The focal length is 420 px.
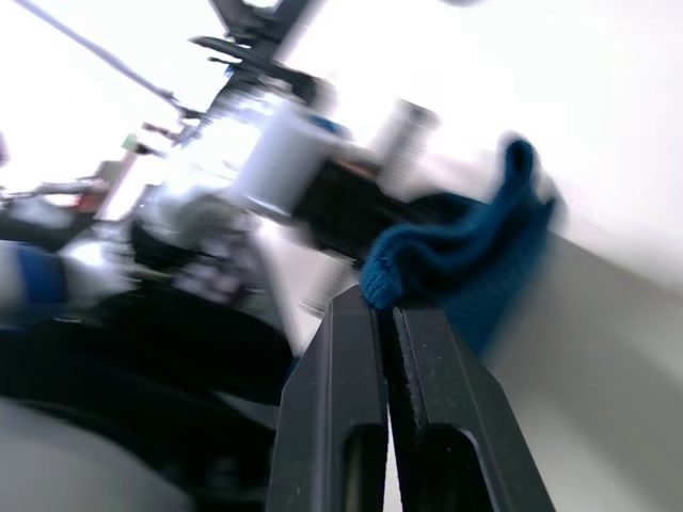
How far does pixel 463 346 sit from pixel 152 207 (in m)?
0.28

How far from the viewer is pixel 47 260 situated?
0.32m

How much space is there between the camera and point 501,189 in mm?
101

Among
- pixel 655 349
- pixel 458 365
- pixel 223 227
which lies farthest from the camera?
pixel 223 227

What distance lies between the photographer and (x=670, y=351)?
0.449 ft

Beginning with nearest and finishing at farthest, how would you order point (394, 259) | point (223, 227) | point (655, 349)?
point (394, 259) → point (655, 349) → point (223, 227)

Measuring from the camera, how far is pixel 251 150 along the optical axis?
0.15 m

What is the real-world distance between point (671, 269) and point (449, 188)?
12.5 centimetres

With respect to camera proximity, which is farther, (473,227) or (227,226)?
(227,226)

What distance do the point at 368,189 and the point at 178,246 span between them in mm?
192

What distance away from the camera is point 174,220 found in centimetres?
28.8

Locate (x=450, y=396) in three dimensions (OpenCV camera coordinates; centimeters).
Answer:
(1.6, 2.0, 6.1)

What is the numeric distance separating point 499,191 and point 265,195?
0.09 metres

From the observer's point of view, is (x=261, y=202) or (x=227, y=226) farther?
(x=227, y=226)

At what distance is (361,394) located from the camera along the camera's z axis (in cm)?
6.1

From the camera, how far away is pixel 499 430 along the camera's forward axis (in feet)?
0.19

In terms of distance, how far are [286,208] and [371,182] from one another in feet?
0.14

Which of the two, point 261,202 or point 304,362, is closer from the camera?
point 304,362

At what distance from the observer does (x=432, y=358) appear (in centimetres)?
6.6

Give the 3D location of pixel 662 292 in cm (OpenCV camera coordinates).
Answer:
(11.6, 1.3, 14.6)

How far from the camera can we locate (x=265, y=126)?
5.85 inches

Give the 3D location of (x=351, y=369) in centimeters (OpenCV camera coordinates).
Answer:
(0.2, 1.7, 6.4)

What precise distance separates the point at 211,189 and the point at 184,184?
0.075 feet
